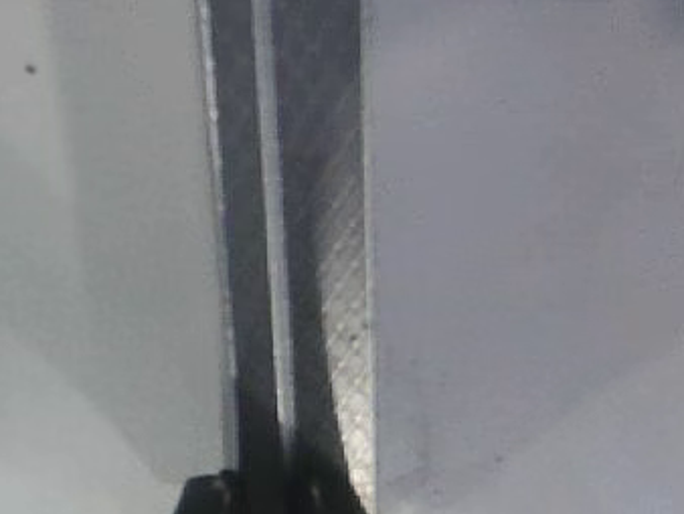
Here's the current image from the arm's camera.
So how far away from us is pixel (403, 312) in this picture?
14.3 cm
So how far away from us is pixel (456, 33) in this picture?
13.0 cm
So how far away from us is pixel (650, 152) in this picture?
13.8 cm
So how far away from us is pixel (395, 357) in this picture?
14.6 cm
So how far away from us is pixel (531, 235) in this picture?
14.1 cm
